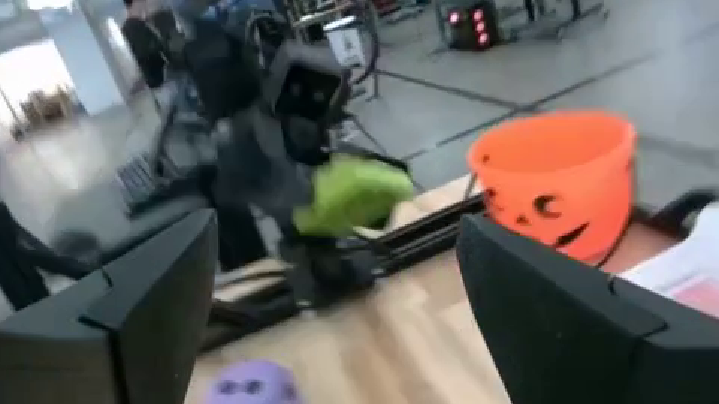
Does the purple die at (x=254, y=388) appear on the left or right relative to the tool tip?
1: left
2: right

1

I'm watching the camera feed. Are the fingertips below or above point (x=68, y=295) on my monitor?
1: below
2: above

2

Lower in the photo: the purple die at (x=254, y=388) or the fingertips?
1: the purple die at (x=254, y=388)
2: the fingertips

1

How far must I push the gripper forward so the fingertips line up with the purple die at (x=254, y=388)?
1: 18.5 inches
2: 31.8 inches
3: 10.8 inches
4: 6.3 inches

3

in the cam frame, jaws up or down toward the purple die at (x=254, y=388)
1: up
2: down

2

